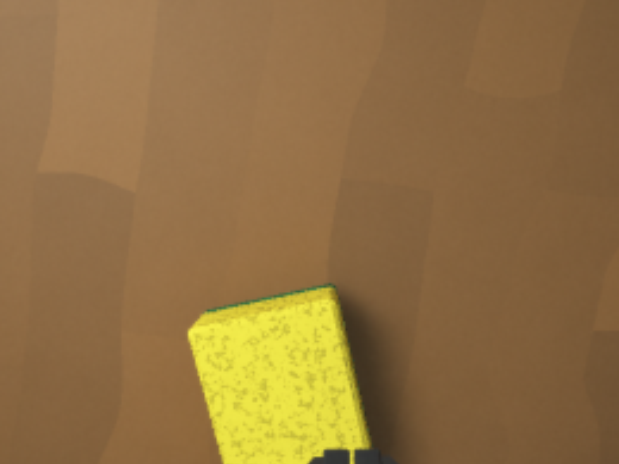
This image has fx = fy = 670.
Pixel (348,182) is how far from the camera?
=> The camera is separated from pixel (348,182) by 11.5 in.
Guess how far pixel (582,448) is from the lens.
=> From where the picture was taken, pixel (582,448) is about 11.9 in away.
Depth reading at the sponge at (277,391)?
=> Looking through the camera, the sponge at (277,391) is about 10.6 in away.
